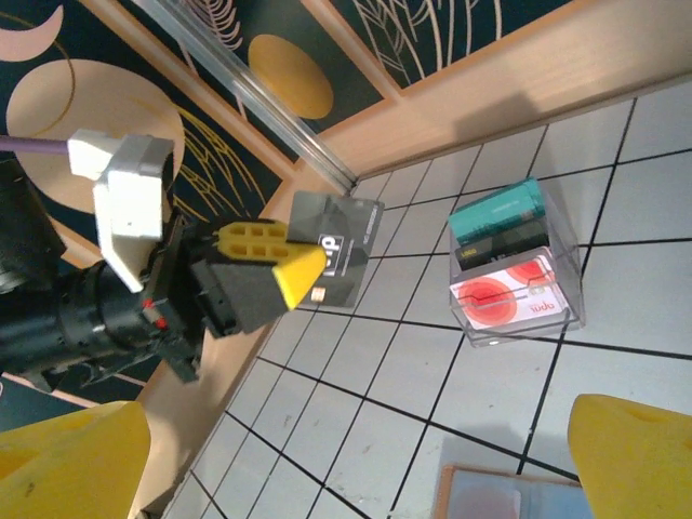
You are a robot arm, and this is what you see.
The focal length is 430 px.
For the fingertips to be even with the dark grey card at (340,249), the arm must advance 6.7 inches.
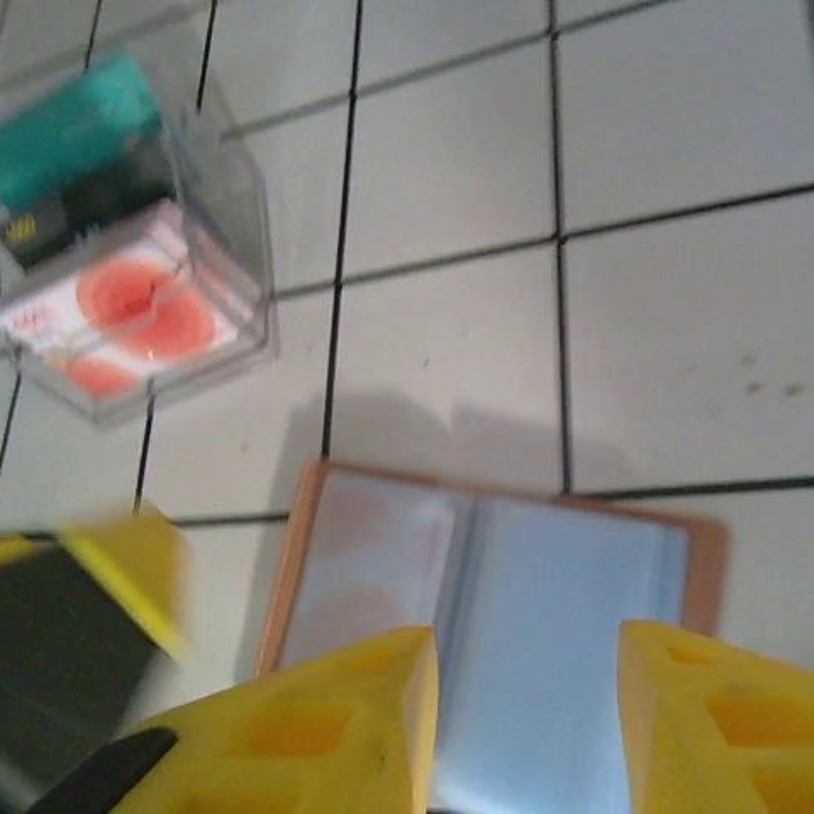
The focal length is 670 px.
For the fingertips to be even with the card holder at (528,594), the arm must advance 3.9 inches.
